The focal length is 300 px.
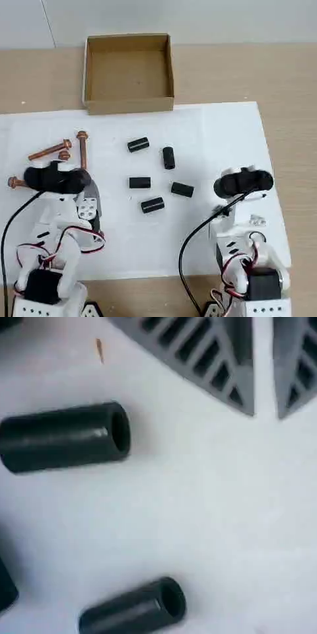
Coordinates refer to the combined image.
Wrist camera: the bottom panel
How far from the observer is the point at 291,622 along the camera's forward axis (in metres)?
0.164

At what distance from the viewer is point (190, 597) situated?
172mm

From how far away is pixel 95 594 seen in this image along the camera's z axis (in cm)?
17.5

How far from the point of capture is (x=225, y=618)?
0.166 meters

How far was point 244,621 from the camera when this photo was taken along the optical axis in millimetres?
165

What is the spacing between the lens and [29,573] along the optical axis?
0.183 metres

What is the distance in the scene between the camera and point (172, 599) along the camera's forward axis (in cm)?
16.5
